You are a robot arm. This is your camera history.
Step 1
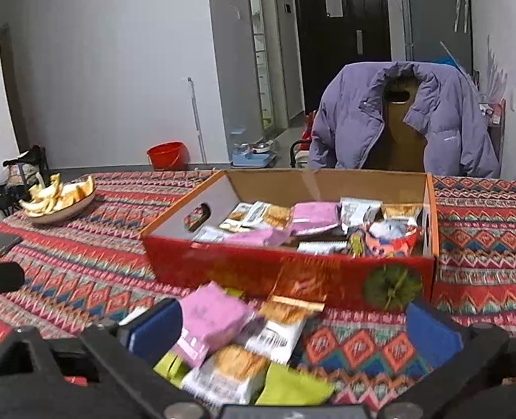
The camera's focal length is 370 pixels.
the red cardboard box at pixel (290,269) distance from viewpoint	0.361 m
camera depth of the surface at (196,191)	0.540 m
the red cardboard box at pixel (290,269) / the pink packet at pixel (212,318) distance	0.090 m
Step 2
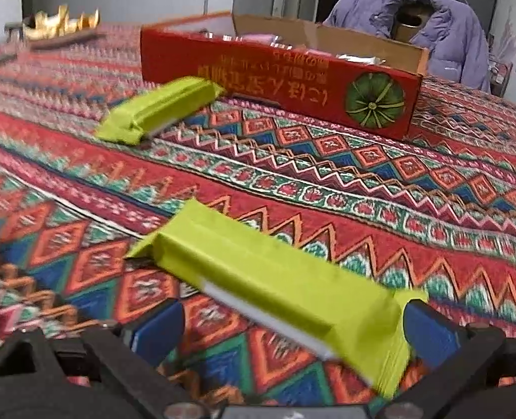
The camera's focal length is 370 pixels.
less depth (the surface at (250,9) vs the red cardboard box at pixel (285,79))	the red cardboard box at pixel (285,79)
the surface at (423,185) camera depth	0.281 m
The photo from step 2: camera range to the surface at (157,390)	0.063 m
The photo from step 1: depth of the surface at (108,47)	3.036 m
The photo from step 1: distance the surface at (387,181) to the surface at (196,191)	0.277 m
